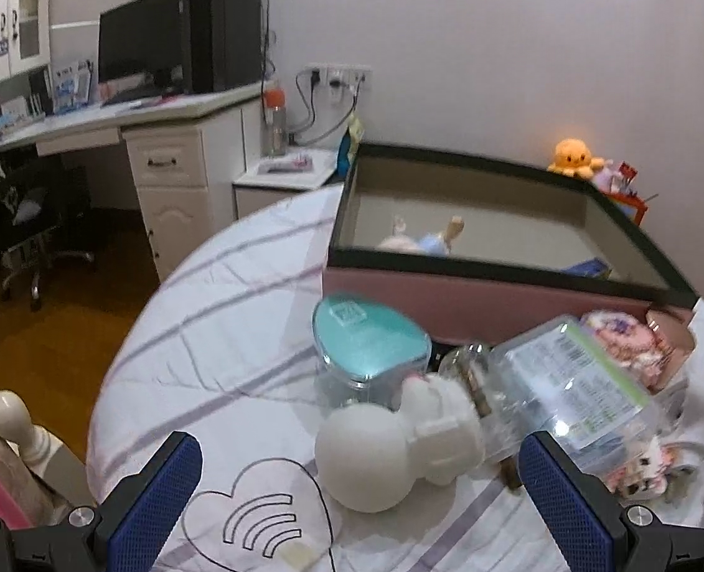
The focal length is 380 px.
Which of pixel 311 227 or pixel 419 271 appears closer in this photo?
pixel 419 271

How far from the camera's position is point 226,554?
12.1 cm

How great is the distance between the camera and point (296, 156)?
135.9cm

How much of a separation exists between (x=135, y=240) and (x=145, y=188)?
0.765 metres

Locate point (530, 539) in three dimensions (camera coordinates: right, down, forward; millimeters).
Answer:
(79, 110, 128)

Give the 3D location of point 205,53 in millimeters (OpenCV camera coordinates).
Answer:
(-461, -751, 992)

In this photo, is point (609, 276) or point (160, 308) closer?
point (160, 308)

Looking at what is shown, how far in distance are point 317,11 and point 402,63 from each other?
1.216ft

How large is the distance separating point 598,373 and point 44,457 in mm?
622

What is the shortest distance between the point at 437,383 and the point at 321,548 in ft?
0.275

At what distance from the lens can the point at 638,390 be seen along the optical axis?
13.8cm

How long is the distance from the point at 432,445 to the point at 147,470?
0.323ft

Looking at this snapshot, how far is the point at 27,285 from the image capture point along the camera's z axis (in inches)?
54.54

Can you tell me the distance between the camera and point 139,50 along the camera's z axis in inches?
45.58

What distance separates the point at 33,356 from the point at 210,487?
1467mm

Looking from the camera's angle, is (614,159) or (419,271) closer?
(419,271)

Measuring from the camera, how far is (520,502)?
0.144 metres

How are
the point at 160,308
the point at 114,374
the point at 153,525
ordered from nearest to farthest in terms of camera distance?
1. the point at 153,525
2. the point at 114,374
3. the point at 160,308

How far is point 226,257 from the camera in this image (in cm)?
29.8

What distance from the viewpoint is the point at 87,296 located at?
1352 mm

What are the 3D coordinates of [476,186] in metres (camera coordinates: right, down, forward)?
(0.138, -0.114, 0.406)

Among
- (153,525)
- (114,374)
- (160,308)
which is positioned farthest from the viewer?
(160,308)

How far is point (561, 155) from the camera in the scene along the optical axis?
3.619 feet
